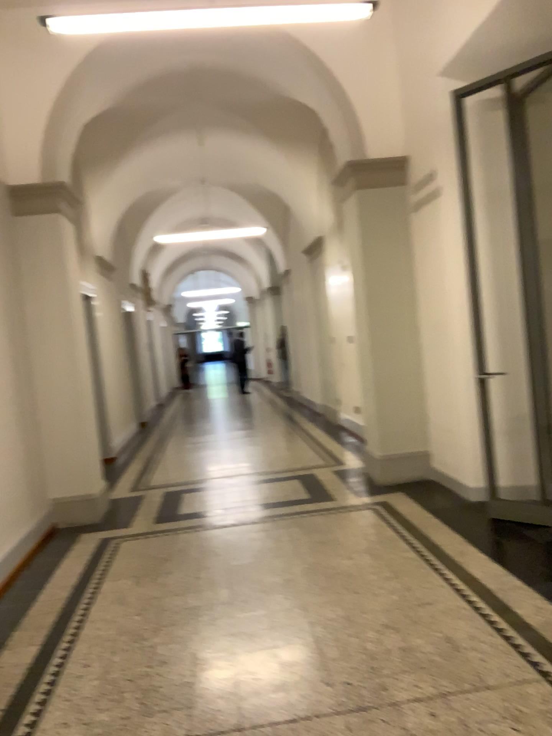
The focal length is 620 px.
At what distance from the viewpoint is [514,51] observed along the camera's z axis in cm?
403

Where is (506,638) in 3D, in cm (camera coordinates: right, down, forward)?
(104, 124, 283)

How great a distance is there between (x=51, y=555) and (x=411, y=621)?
2823 mm

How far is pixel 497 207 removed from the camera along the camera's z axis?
4.69 metres

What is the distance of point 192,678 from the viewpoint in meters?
2.74

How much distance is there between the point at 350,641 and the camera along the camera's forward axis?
2.93m

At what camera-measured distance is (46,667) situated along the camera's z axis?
9.77 ft

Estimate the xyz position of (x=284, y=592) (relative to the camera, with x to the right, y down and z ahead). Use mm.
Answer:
(43, 1310, 3588)

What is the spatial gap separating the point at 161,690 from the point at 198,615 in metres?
0.72

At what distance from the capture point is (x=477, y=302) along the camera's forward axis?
4527mm

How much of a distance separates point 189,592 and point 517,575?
6.25 ft

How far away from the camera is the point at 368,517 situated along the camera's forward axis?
16.0 ft

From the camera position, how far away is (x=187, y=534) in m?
4.89

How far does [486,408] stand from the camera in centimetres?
464

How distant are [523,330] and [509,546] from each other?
1.62 meters

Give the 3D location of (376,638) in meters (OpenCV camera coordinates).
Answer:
(0.47, 1.29, 2.93)
